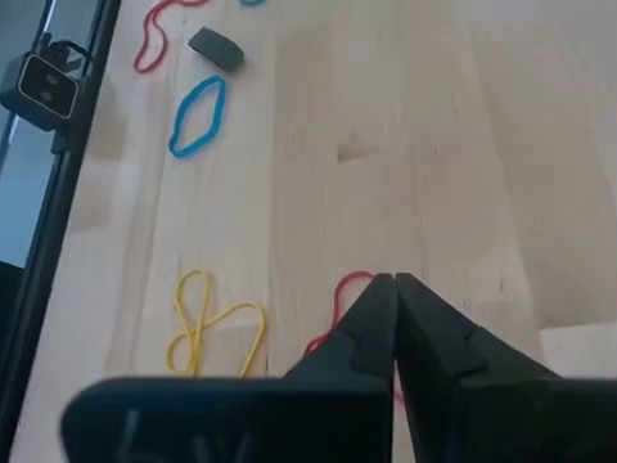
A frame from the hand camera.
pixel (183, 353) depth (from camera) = 0.255 metres
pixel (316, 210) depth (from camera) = 0.255 metres
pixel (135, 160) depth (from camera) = 0.342 metres
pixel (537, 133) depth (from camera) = 0.216 metres
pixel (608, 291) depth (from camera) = 0.176 metres
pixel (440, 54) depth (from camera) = 0.262 metres
